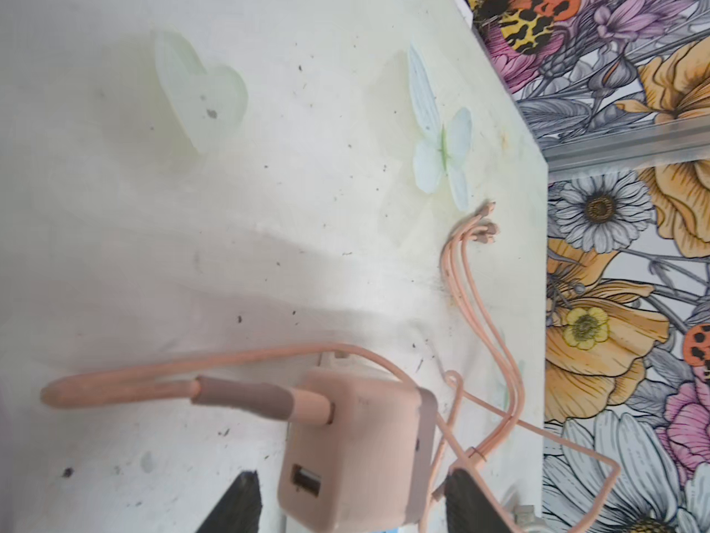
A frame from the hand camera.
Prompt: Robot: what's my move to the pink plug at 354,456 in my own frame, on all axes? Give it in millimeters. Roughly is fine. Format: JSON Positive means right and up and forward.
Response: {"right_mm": 1, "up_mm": 2, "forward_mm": 10}

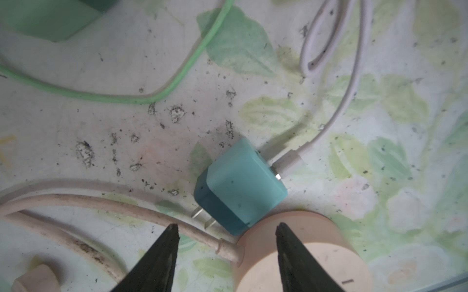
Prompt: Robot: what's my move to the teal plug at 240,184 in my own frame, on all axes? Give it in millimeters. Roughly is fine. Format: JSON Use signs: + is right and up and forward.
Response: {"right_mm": 8, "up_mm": 24, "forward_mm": 13}

